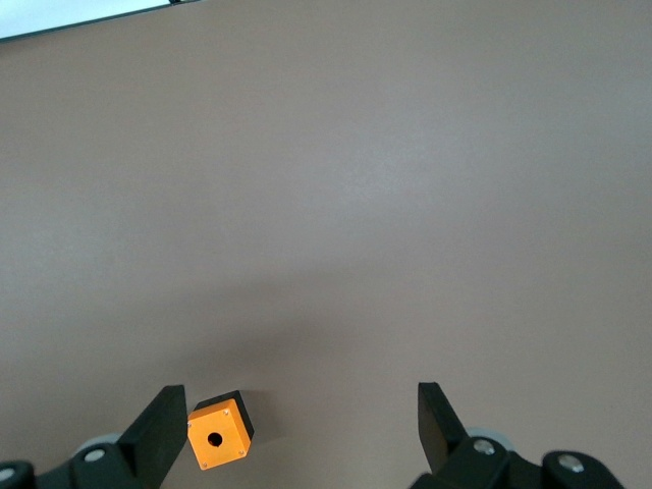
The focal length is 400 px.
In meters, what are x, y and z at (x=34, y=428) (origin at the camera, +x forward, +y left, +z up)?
(0.634, 0.478, -0.296)

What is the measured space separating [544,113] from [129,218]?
0.65 meters

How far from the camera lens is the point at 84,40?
58.9cm

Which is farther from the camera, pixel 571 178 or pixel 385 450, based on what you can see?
pixel 385 450

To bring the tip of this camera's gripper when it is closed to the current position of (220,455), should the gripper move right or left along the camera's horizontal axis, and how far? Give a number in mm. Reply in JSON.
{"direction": "left", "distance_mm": 146}

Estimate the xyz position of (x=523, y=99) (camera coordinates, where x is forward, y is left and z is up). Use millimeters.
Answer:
(582, -289, 218)

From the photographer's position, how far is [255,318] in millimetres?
616

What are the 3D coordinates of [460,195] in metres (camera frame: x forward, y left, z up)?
(0.595, -0.200, 0.077)

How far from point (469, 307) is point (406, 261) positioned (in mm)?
121

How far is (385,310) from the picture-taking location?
2.005ft

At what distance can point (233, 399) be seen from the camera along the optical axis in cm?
59.6

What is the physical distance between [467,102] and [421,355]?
39.1 cm

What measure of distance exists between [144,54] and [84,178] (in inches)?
8.29

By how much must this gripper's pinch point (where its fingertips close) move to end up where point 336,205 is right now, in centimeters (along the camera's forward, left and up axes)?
(43.6, -2.3, 12.2)

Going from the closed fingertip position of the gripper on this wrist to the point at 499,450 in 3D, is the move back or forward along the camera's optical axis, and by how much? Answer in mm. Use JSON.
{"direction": "back", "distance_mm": 62}

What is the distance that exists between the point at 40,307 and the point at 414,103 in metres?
0.66

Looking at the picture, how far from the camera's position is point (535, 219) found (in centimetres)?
59.5

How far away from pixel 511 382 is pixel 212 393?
18.68 inches

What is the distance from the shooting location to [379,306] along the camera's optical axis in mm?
611

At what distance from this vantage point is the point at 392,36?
1.897 ft

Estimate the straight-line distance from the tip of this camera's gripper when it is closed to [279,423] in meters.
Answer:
0.52

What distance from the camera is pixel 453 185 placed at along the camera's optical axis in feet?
1.95

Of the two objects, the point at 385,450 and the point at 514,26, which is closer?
the point at 514,26

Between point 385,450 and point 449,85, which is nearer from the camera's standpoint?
point 449,85

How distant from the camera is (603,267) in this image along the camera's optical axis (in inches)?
23.57
